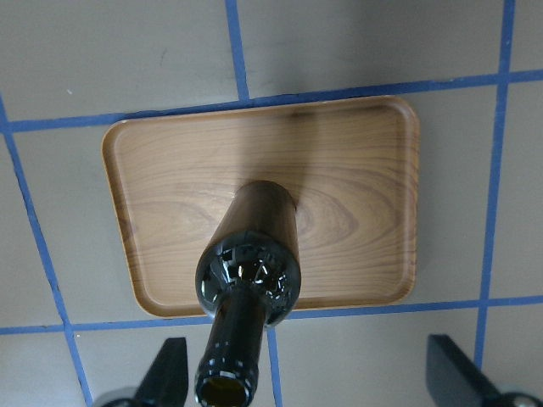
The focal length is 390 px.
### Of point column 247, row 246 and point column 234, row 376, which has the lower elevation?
point column 247, row 246

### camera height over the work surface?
38.7cm

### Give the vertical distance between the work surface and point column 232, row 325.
21.6cm

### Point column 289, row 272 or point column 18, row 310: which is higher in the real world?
point column 289, row 272

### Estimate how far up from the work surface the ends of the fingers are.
25.4cm

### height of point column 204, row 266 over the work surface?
16.1cm

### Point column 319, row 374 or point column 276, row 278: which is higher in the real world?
point column 276, row 278

